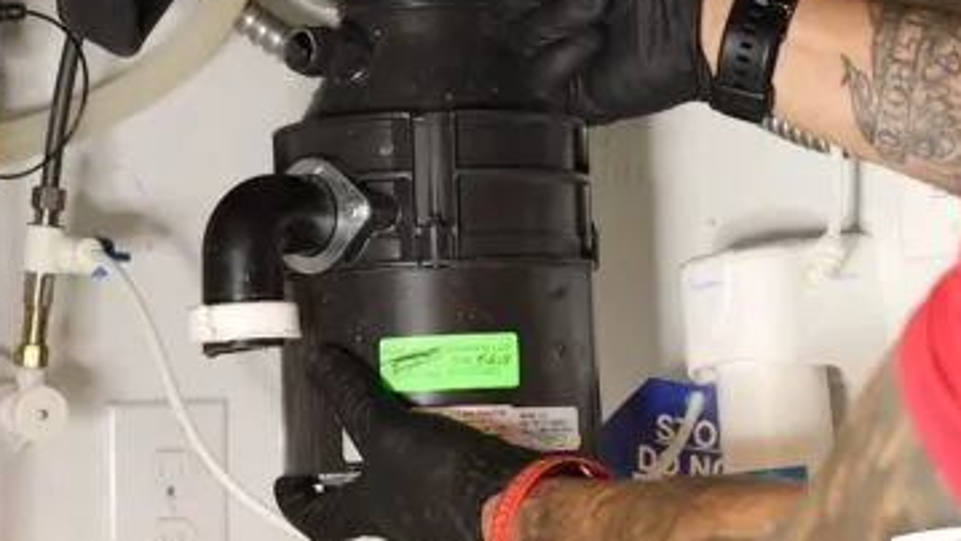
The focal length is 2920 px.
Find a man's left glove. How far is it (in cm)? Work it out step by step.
Position in the image: (400, 470)
Edges: (306, 370), (483, 510)
Size in pixels = √((483 − 306)² + (510 − 370)²) = 226 px
Physical size ≈ 11.3 cm
Distance = focal length × physical size / size in pixels = 2920 × 11.3 / 226 = 146.0 cm
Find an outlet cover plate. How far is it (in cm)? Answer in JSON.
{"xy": [167, 512], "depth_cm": 163.9}
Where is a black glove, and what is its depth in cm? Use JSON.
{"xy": [611, 33], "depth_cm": 154.8}
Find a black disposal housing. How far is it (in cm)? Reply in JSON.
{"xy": [451, 223], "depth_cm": 149.2}
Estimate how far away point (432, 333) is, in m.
1.490
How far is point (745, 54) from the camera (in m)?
1.541
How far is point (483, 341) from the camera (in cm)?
149.2
